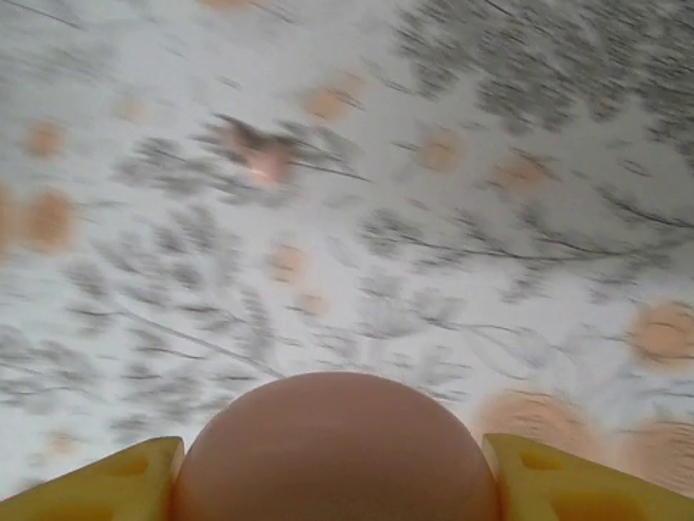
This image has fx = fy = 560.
Guess how far the point at x=321, y=182 is from the lens. A rough figure will do. Looks like 0.21 metres.
the depth at the point at x=251, y=43? A rough figure will do. Roughly 0.22 metres.
I'd like the distance from the camera to the point at x=160, y=341. A rough figure will do. 0.23 metres or so.
